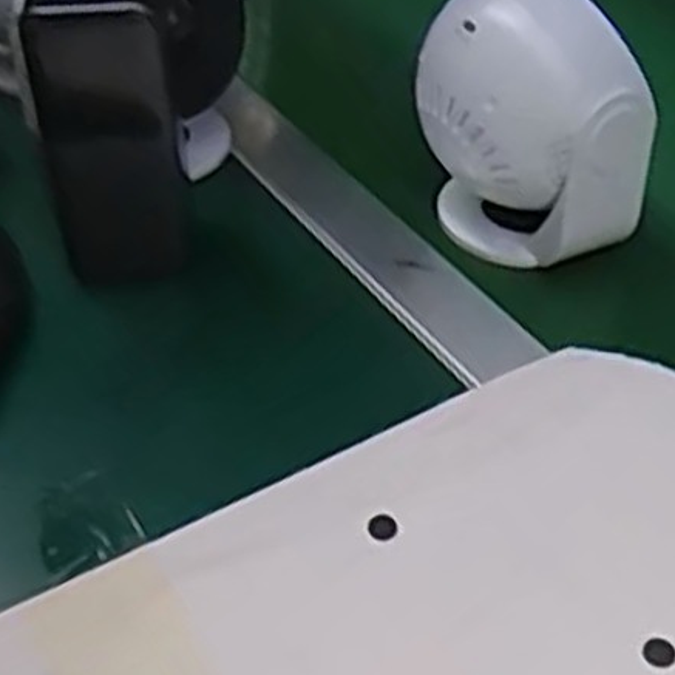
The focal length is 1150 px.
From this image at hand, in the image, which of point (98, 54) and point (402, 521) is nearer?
point (402, 521)

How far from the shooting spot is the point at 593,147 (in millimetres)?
478

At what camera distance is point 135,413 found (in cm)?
46.8

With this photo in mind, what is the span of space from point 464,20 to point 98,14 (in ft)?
0.502

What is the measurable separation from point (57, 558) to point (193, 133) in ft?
0.893

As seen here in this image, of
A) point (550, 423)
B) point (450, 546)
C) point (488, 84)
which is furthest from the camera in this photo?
point (488, 84)

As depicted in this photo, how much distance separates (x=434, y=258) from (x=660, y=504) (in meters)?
0.164

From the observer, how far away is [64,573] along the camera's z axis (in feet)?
1.305

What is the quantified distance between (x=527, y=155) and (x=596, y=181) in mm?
32

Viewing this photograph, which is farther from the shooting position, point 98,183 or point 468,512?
point 98,183

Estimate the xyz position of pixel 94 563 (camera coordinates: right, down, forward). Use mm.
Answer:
(-84, 79, 403)

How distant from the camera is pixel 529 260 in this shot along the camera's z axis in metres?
0.529

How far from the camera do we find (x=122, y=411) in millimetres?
466

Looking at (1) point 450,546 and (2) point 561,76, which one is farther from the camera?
(2) point 561,76

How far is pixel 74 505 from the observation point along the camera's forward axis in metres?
0.419

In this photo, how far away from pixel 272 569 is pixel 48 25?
22.0 cm

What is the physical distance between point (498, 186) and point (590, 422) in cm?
12.6

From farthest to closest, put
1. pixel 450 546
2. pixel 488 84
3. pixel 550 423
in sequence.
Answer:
pixel 488 84
pixel 550 423
pixel 450 546

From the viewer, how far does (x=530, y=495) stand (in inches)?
16.10

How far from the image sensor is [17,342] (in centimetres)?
46.8

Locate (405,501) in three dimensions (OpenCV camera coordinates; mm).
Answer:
(25, 59, 413)

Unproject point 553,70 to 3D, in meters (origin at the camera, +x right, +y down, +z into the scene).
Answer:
(0.089, -0.110, 0.474)

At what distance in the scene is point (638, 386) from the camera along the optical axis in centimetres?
45.5
